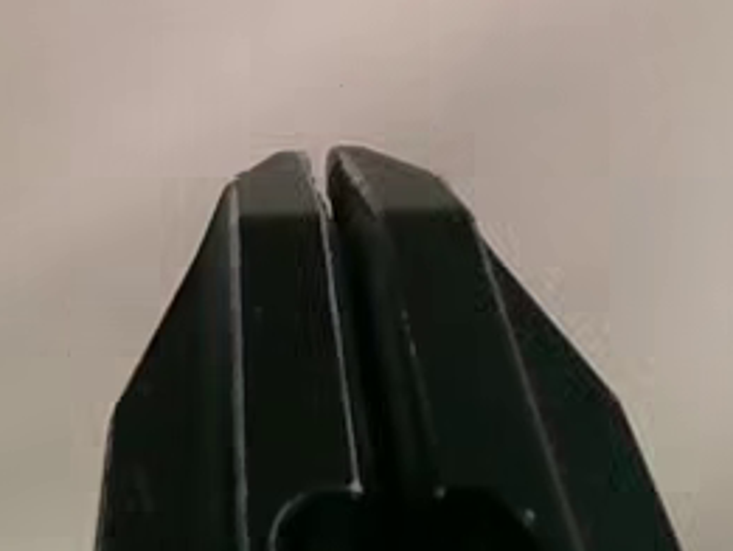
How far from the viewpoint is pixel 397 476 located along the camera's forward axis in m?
0.066

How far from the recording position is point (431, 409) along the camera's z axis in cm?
6.6

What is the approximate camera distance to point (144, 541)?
61 millimetres

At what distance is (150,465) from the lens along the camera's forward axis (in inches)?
2.52

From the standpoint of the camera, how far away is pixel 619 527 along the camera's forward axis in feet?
0.212

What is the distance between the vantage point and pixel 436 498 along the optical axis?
0.063 metres

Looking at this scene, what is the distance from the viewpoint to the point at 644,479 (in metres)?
0.067
